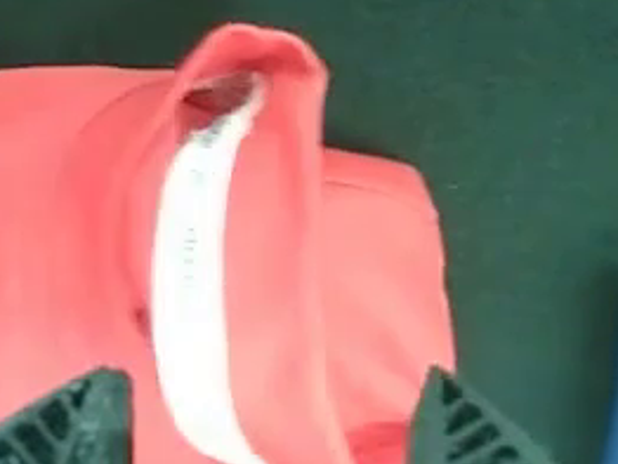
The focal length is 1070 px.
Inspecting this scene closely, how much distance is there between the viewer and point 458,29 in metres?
0.256

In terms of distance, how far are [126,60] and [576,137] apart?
0.104 metres

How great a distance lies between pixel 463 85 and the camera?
0.834ft

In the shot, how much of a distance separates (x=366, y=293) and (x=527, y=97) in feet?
0.212

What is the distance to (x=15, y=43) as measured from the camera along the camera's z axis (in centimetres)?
24.2

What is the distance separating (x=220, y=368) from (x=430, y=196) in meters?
0.075

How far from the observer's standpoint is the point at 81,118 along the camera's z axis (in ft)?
0.772

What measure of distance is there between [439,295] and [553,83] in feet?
0.189

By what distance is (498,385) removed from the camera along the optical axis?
0.800 feet

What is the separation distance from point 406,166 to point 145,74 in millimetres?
63

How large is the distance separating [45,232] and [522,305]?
10.7 centimetres

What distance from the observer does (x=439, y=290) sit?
0.240 m

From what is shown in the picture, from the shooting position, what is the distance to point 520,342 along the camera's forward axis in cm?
24.6

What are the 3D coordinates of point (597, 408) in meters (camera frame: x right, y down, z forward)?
(0.062, 0.039, 0.246)

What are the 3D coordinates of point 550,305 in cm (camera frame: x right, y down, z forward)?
(5.3, 1.6, 24.8)

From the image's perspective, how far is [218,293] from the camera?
0.197 m

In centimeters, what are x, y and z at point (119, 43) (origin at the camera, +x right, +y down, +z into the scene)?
(-4.4, -4.4, 24.5)

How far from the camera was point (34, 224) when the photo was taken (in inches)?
9.03
